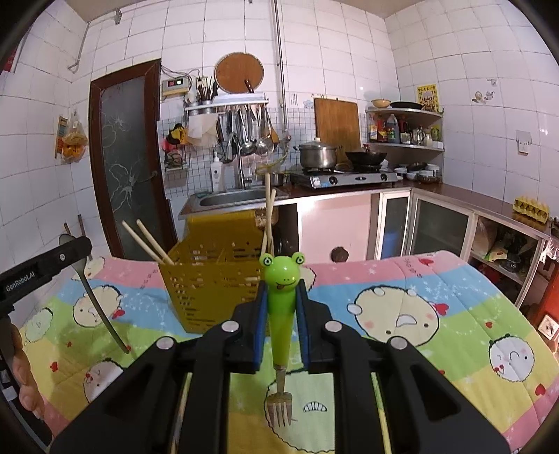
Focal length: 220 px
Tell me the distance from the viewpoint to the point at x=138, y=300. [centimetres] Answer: Approximately 35 centimetres
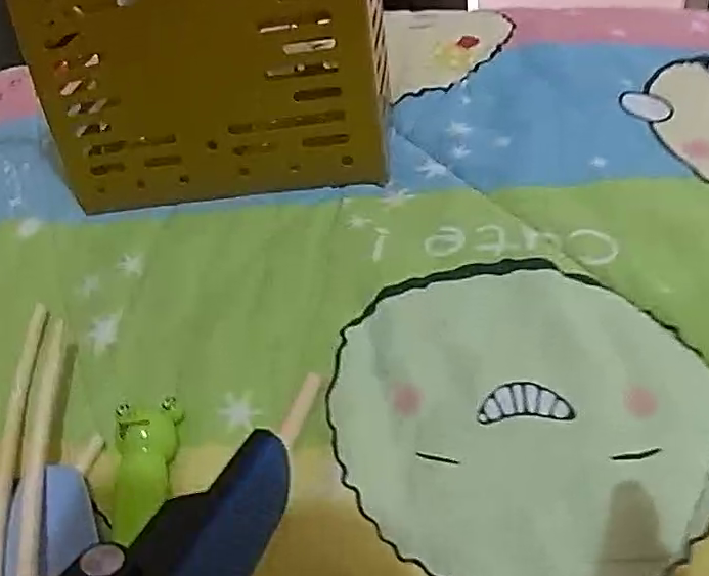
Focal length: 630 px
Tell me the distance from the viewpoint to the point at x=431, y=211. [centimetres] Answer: Approximately 24 centimetres
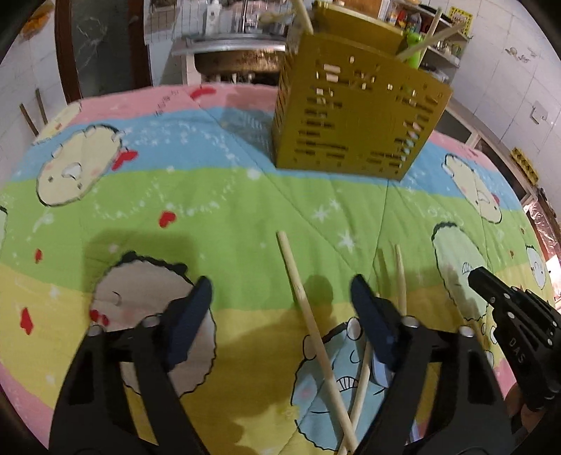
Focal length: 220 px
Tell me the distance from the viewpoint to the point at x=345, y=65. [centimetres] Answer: Approximately 12 centimetres
